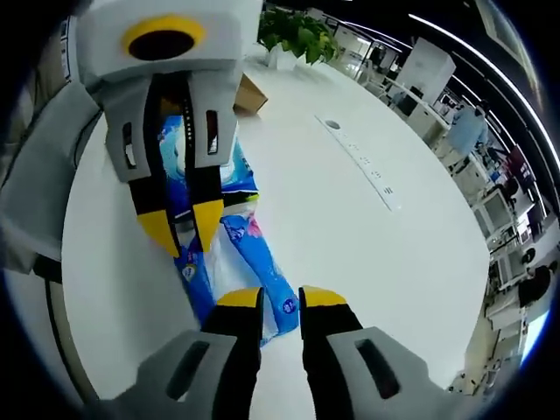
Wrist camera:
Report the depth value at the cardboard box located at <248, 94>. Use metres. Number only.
0.294
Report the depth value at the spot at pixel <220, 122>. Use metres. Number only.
0.096
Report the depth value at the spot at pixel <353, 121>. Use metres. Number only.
0.472
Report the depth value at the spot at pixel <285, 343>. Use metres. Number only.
0.159
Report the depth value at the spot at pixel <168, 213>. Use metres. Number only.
0.106
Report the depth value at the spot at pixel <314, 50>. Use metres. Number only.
0.477
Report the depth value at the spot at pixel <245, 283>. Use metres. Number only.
0.136
